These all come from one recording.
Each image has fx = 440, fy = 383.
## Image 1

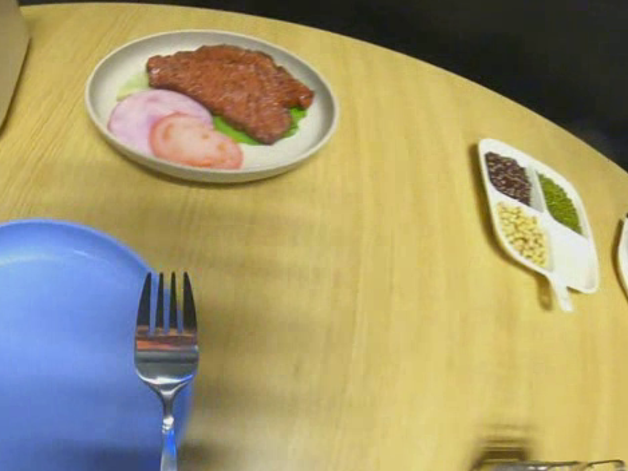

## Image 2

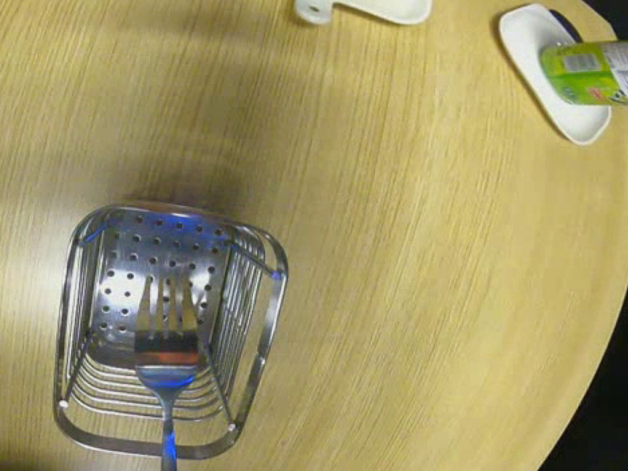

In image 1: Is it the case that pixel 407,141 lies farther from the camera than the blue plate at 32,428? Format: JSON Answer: {"result": true}
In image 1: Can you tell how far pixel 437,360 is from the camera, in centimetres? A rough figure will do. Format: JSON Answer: {"result_cm": 29}
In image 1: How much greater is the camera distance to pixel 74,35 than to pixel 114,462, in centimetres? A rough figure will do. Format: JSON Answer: {"result_cm": 21}
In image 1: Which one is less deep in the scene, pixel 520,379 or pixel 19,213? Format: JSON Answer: {"result": "pixel 19,213"}
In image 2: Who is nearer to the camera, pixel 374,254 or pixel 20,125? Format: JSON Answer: {"result": "pixel 20,125"}
